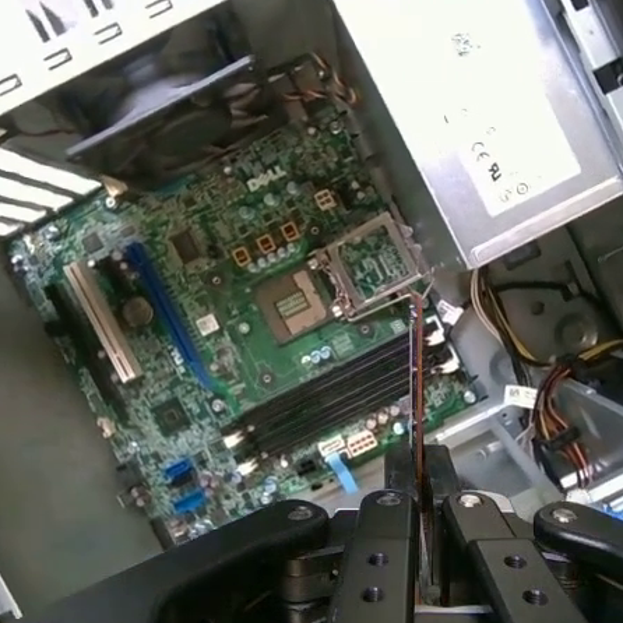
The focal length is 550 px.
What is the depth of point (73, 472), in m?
0.339
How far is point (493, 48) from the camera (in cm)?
22.9
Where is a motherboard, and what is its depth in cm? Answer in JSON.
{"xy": [226, 312], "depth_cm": 37.9}
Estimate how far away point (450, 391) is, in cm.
38.2
